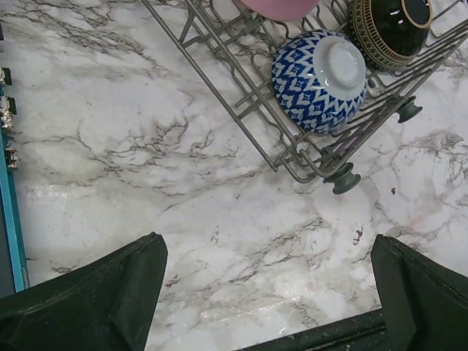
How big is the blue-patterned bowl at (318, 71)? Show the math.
Real size ≈ 10.5 cm
Opposite edges: (319, 30), (319, 132)
Size in the image = 132 − 30 = 102 px
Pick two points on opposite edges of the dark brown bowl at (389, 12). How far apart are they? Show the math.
Real size ≈ 9.7 cm
Opposite edges: (348, 20), (429, 29)
Size in the image = √((429 − 348)² + (29 − 20)²) = 81 px
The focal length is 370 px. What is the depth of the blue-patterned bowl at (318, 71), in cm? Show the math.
Depth = focal length × real size / size in the image = 370 × 10.5 / 102 = 38.1 cm
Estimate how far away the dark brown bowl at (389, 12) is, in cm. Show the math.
Depth = focal length × real size / size in the image = 370 × 9.7 / 81 = 44.3 cm
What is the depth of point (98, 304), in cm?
9.8
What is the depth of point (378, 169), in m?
0.467
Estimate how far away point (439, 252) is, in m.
0.505
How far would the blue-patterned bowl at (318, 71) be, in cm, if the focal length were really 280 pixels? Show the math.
Depth = focal length × real size / size in the image = 280 × 10.5 / 102 = 28.8 cm
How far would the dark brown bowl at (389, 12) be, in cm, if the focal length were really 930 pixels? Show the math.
Depth = focal length × real size / size in the image = 930 × 9.7 / 81 = 111.4 cm
